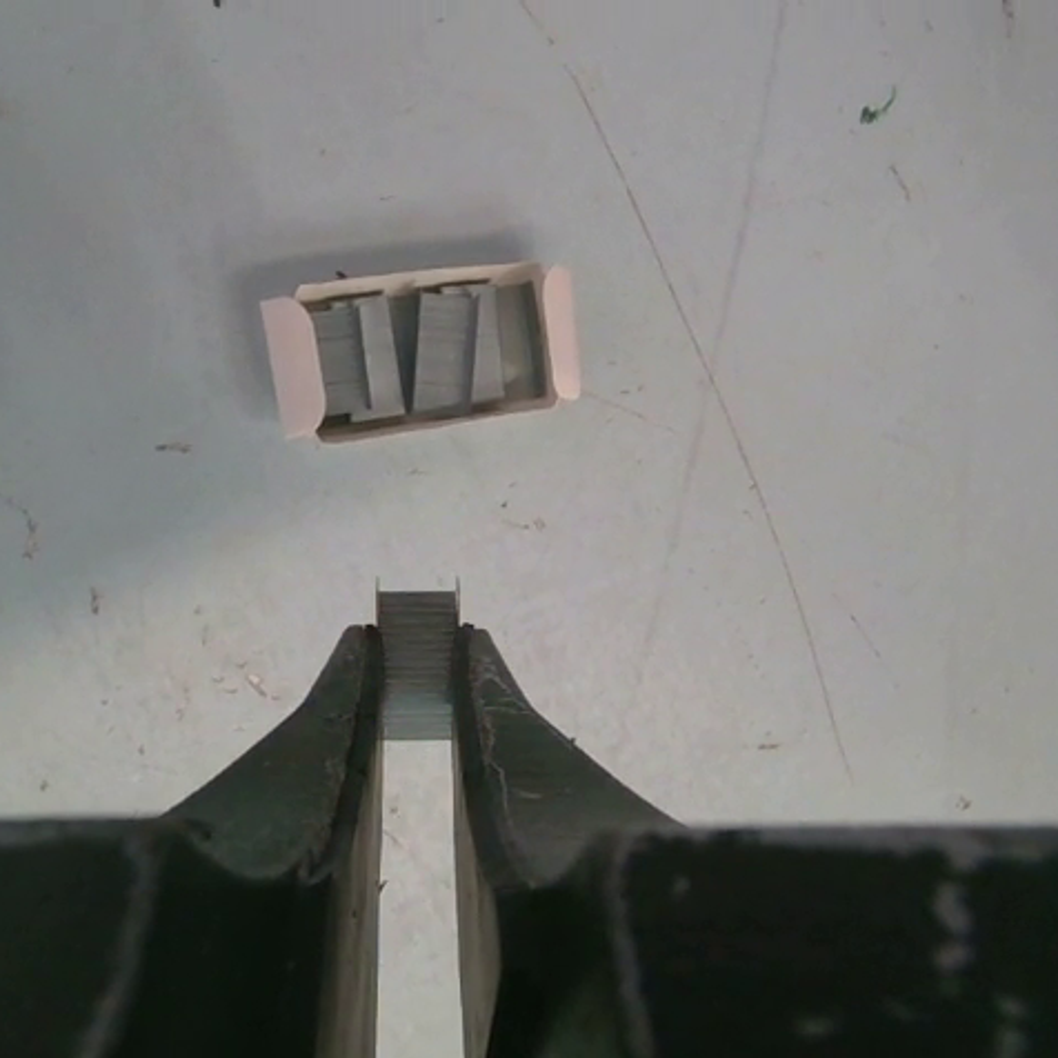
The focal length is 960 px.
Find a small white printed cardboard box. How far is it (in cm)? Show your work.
Position in the image: (414, 350)
Edge pixels: (273, 371), (573, 322)
Size in the image = √((573 - 273)² + (371 - 322)²) = 304 px
True size ≈ 6.5 cm
Depth = focal length · true size / size in the image = 960 · 6.5 / 304 = 20.5 cm
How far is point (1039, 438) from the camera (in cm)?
25.3
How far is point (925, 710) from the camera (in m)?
0.254
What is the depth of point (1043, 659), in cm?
26.0
